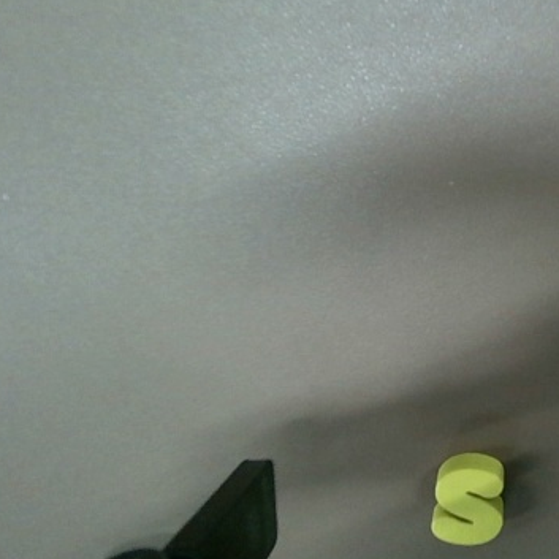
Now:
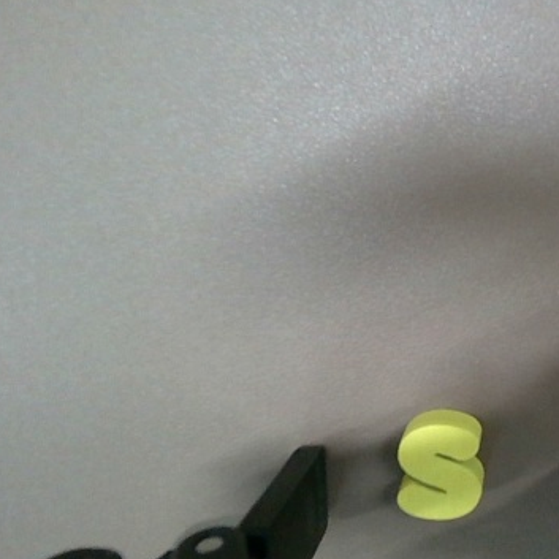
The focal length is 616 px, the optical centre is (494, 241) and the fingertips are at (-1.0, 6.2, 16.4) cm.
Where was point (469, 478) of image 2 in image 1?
[492, 512]
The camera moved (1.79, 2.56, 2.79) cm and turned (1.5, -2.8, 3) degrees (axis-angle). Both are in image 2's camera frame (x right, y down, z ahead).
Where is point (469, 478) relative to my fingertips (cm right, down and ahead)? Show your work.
In image 1: (492, 512)
Lens distortion: small
Without the rotation = (492, 512) rotated by (-1.5, 2.8, -3) degrees = (537, 531)
Disparity in x = 537 − 469 = 68 px
Pixels from centre = 537 − 494 = 43 px
Depth = (focal length × move right − pixels from centre × move ahead) ÷ disparity = (616 × 1.79 − 43 × 2.79) ÷ 68 = (1102.64 − 119.97) ÷ 68 = 982.67 ÷ 68 = 14.5 cm
Right of the camera = (x − centre x) × depth ÷ focal length = (469 − 494) × 14.5 ÷ 616 = -0.6 cm
Down from the camera = (y − centre y) × depth ÷ focal length = (478 − 241) × 14.5 ÷ 616 = 5.6 cm
Offset = (right, down, depth) − fingertips = (-0.6, 5.6, 14.5) − (-1.0, 6.2, 16.4) = (0.4, -0.6, -1.9) cm
Is that point where the fingertips would close? yes
